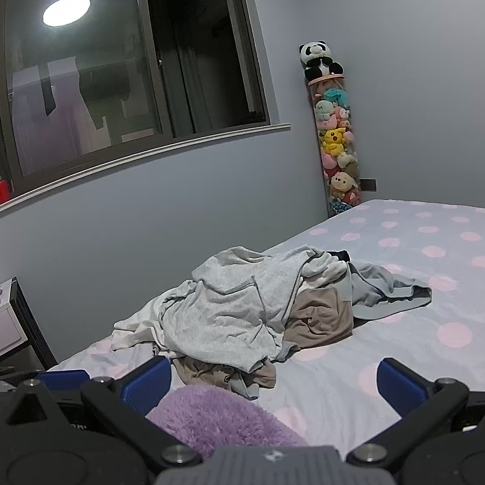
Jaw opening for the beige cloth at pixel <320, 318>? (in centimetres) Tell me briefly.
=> About 11.9 cm, judging by the image.
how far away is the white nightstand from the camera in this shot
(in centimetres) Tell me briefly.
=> Approximately 80.0 cm.
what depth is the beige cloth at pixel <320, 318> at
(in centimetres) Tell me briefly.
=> 57.6 cm from the camera.
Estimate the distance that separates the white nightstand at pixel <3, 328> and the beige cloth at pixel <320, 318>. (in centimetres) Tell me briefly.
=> About 104.5 cm, straight-line.
